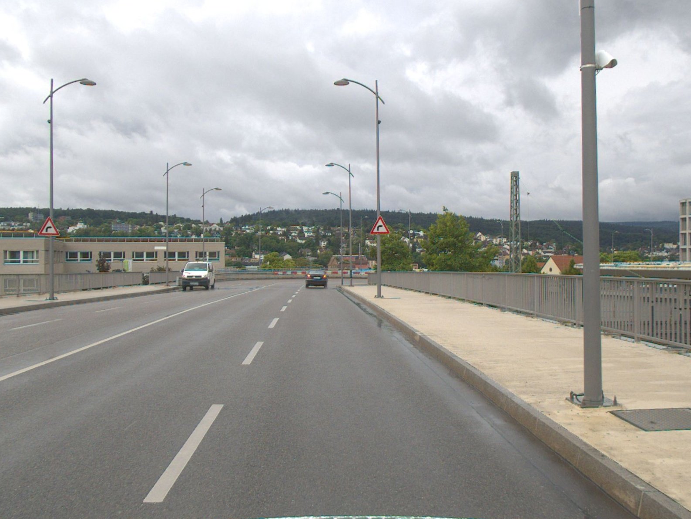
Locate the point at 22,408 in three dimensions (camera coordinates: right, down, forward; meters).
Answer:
(-3.31, 1.45, 7.15)

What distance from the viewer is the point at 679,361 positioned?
9.03 meters

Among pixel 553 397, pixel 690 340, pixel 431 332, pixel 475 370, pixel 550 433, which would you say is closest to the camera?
pixel 550 433

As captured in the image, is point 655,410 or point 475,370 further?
point 475,370

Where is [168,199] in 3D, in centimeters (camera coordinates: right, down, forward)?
(-1294, -413, 5105)

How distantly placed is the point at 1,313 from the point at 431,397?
18634 mm

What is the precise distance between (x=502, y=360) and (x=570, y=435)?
3920 millimetres

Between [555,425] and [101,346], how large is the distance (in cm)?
869

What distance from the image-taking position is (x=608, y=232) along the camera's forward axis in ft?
21.9

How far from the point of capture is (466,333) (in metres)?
13.3

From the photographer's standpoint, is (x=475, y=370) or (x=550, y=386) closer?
(x=550, y=386)

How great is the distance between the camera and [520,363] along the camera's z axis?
30.4 ft

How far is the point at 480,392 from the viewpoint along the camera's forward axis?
8302 mm

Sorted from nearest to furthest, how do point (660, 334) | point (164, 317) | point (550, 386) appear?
point (550, 386)
point (660, 334)
point (164, 317)

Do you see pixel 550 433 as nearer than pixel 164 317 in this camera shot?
Yes

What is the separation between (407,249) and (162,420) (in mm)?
57277

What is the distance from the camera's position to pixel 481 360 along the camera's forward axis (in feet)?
31.6

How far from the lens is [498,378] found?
810 centimetres

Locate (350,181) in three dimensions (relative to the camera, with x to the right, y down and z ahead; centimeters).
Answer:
(35, -547, 5166)

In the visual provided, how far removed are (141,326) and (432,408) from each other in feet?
35.1

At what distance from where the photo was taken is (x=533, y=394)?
23.9 ft

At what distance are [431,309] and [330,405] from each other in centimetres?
1318

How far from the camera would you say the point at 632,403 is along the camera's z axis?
6647mm
